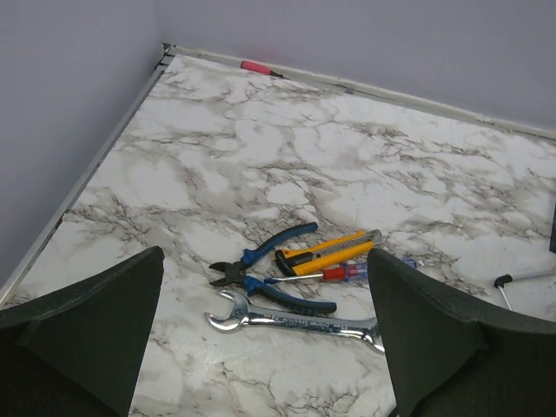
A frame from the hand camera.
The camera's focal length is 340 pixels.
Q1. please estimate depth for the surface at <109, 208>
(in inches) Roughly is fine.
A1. Approximately 17 in.

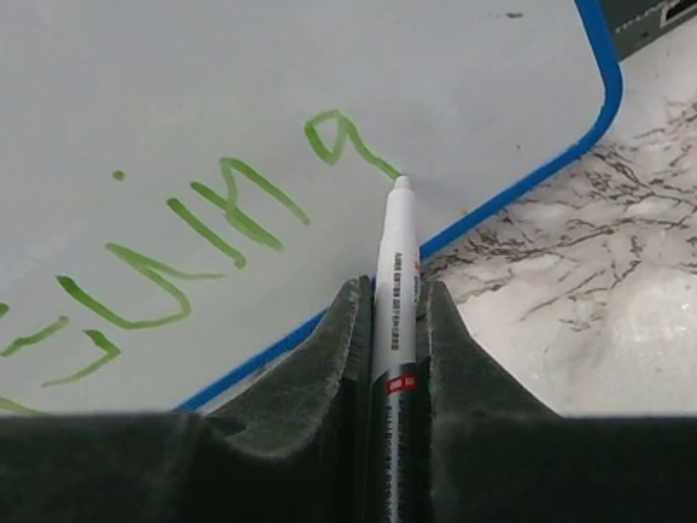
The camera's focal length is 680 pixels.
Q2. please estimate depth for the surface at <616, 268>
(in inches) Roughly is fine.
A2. Approximately 8 in.

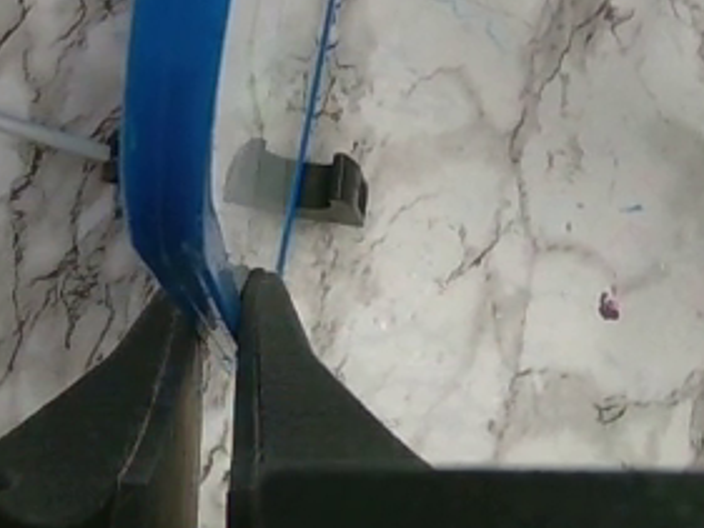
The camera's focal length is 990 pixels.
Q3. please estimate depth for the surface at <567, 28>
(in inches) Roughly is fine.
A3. Approximately 13 in.

